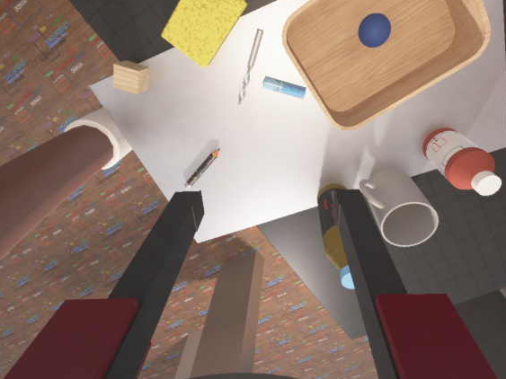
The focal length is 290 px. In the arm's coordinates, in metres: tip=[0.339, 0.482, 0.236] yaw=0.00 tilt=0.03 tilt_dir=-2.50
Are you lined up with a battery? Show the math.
Battery: at (284, 87)
Where the gripper would land: (281, 89)
Offset right in the picture ≈ 0.004 m
Offset up in the picture ≈ 0.003 m
Picture right, in the arm's axes = (cos(yaw), sin(yaw)) = (cos(0.00), sin(0.00)) = (1.000, 0.000)
Picture up, in the arm's axes = (-sin(yaw), cos(yaw)) = (0.000, 1.000)
Move = offset right × picture right + offset up × picture up = 0.004 × (1.000, 0.000) + 0.003 × (0.000, 1.000) = (0.004, 0.003) m
New position = tip + move = (0.339, 0.482) + (0.004, 0.003) = (0.343, 0.485) m
Distance to move = √(0.004² + 0.003²) = 0.005 m
Lined up (within 0.02 m)? 0.005 < 0.02, so yes
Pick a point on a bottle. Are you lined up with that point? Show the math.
Bottle: at (332, 233)
Where the gripper would land: (281, 89)
Offset right in the picture ≈ 0.074 m
Offset up in the picture ≈ -0.182 m
Picture right, in the arm's axes = (cos(yaw), sin(yaw)) = (cos(0.00), sin(0.00)) = (1.000, 0.000)
Picture up, in the arm's axes = (-sin(yaw), cos(yaw)) = (0.000, 1.000)
Move = offset right × picture right + offset up × picture up = 0.074 × (1.000, 0.000) + (-0.182) × (0.000, 1.000) = (0.074, -0.182) m
New position = tip + move = (0.339, 0.482) + (0.074, -0.182) = (0.413, 0.300) m
Distance to move = √(0.074² + (-0.182)²) = 0.196 m
Lined up (within 0.02 m)? 0.196 ≥ 0.02, so no
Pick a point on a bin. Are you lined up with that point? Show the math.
Bin: at (416, 45)
Where the gripper would land: (281, 89)
Offset right in the picture ≈ 0.196 m
Offset up in the picture ≈ 0.059 m
Picture right, in the arm's axes = (cos(yaw), sin(yaw)) = (cos(0.00), sin(0.00)) = (1.000, 0.000)
Picture up, in the arm's axes = (-sin(yaw), cos(yaw)) = (0.000, 1.000)
Move = offset right × picture right + offset up × picture up = 0.196 × (1.000, 0.000) + 0.059 × (0.000, 1.000) = (0.196, 0.059) m
New position = tip + move = (0.339, 0.482) + (0.196, 0.059) = (0.535, 0.541) m
Distance to move = √(0.196² + 0.059²) = 0.205 m
Lined up (within 0.02 m)? 0.205 ≥ 0.02, so no
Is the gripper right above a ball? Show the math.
Ball: at (374, 30)
Where the gripper would land: (281, 89)
Offset right in the picture ≈ 0.122 m
Offset up in the picture ≈ 0.081 m
Picture right, in the arm's axes = (cos(yaw), sin(yaw)) = (cos(0.00), sin(0.00)) = (1.000, 0.000)
Picture up, in the arm's axes = (-sin(yaw), cos(yaw)) = (0.000, 1.000)
Move = offset right × picture right + offset up × picture up = 0.122 × (1.000, 0.000) + 0.081 × (0.000, 1.000) = (0.122, 0.081) m
New position = tip + move = (0.339, 0.482) + (0.122, 0.081) = (0.461, 0.563) m
Distance to move = √(0.122² + 0.081²) = 0.146 m
Lined up (within 0.02 m)? 0.146 ≥ 0.02, so no
